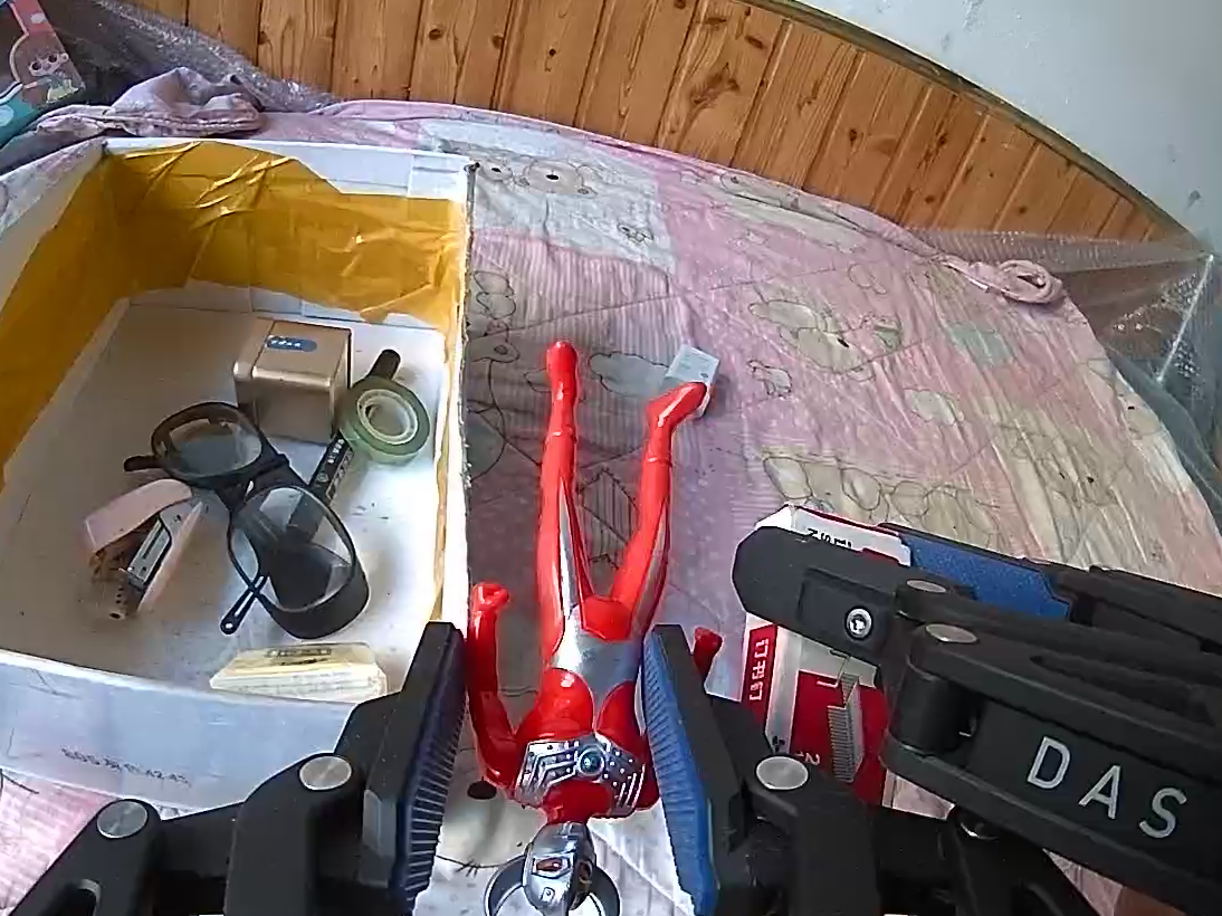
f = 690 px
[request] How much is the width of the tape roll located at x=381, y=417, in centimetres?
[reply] It measures about 4.8 centimetres.
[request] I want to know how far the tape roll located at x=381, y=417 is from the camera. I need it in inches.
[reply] About 13.9 inches.
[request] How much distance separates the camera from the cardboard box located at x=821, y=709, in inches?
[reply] Maybe 5.0 inches.
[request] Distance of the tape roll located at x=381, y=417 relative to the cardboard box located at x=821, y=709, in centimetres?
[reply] I'd say 27.8 centimetres.
